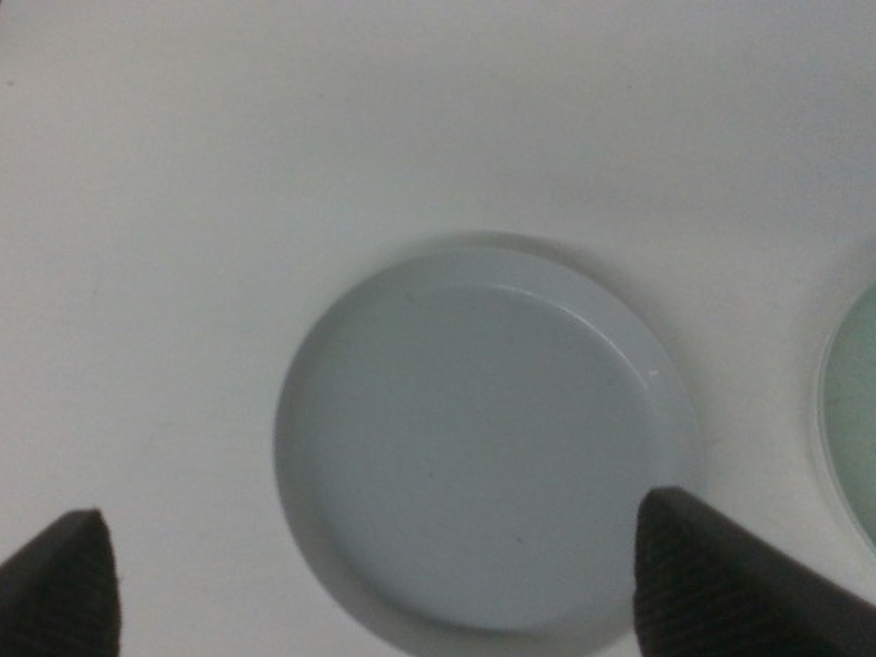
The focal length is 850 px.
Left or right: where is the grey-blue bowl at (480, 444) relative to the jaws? Right
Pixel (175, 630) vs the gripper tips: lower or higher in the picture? Lower
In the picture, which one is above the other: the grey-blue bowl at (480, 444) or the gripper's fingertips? The grey-blue bowl at (480, 444)
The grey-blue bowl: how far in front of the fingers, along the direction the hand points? 23.1 centimeters
